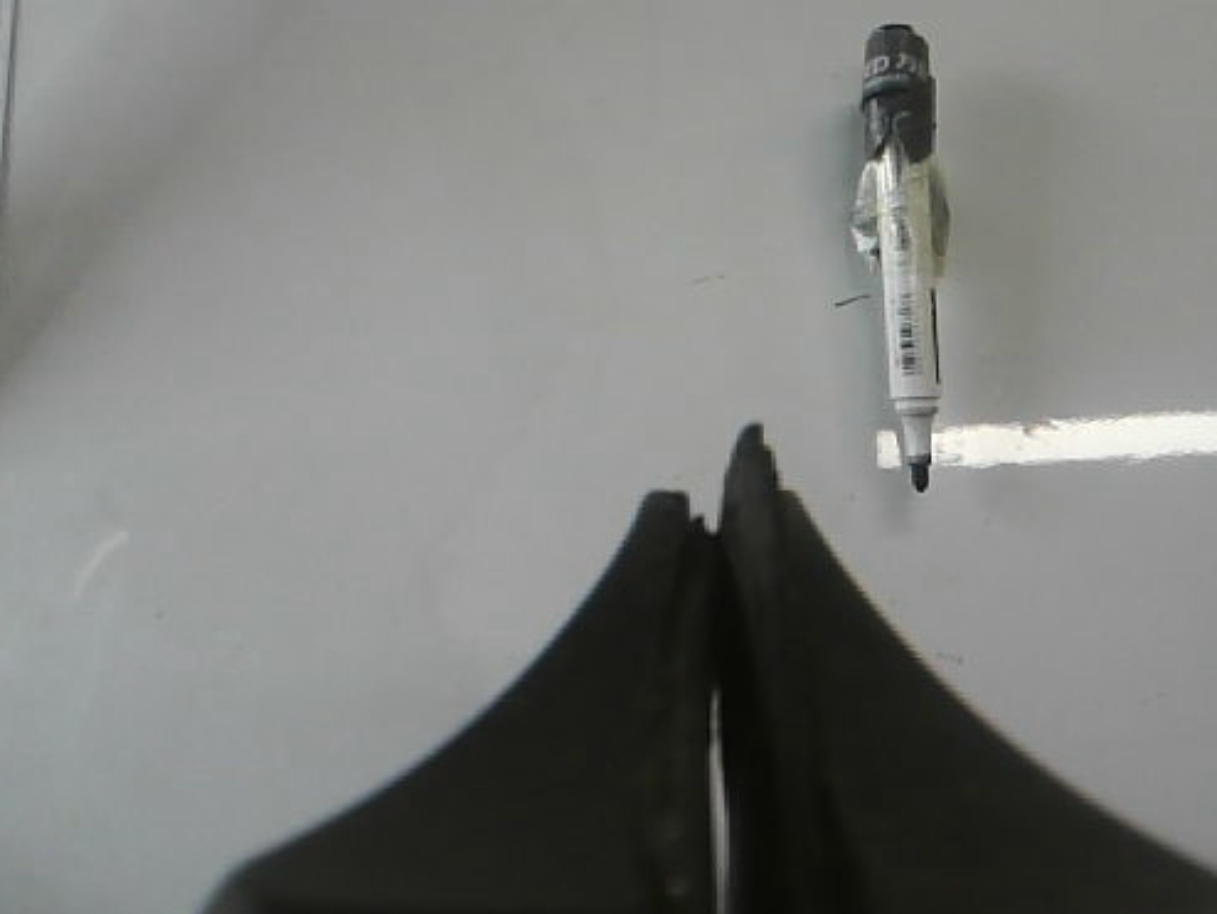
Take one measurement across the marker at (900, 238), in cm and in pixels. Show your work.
Physical span ≈ 12.9 cm
Opposite edges: (900, 25), (900, 457)
Span in the image = 457 − 25 = 432 px
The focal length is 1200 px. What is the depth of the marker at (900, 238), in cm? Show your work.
Depth = focal length × physical span ÷ span in the image = 1200 × 12.9 ÷ 432 = 35.8 cm
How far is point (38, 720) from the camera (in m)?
0.37
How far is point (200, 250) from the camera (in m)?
0.39
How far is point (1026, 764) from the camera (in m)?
0.07
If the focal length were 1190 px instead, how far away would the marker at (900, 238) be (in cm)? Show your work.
Depth = focal length × physical span ÷ span in the image = 1190 × 12.9 ÷ 432 = 35.5 cm
